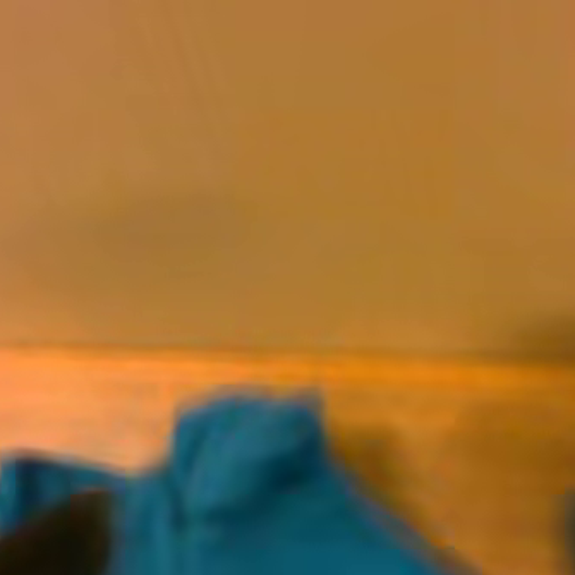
[request] What's the straight-line gap from fingertip to the blue cloth @ (254, 539) (cm)? Return JSON.
[reply] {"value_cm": 19.0}
